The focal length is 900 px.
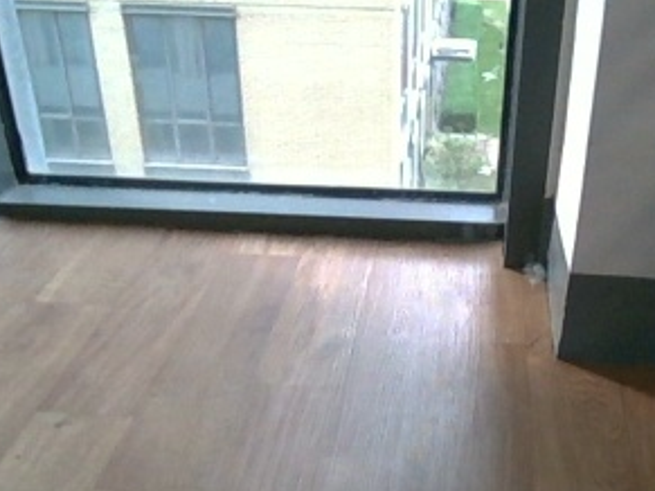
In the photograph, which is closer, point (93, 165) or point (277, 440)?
point (277, 440)

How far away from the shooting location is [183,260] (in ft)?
4.432

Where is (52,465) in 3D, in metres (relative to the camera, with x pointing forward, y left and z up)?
(0.919, 0.276, -0.222)

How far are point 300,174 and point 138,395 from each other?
0.623 metres

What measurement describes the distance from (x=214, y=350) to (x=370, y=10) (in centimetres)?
60.9

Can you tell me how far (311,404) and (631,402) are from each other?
0.356 meters

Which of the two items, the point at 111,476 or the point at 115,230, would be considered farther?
the point at 115,230

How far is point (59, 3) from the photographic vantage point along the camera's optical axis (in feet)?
4.976

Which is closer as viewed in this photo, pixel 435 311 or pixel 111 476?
pixel 111 476

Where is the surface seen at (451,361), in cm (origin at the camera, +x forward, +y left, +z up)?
(106.3, -14.9, -13.9)

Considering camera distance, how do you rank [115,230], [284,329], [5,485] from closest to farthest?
[5,485] → [284,329] → [115,230]

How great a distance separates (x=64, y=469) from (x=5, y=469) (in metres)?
0.059

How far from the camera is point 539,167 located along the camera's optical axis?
124.2 cm

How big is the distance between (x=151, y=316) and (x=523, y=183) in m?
0.536

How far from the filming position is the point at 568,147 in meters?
1.116

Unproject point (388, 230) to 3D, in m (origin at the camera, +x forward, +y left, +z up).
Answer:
(1.421, -0.097, 0.021)

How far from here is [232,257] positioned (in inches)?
53.17

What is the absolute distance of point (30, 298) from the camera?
1.263 meters

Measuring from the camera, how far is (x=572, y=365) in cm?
103.6

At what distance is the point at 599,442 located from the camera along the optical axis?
2.943ft

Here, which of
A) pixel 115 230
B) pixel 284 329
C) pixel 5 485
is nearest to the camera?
pixel 5 485

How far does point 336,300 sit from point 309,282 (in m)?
0.066

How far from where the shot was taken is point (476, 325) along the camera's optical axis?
114.0cm
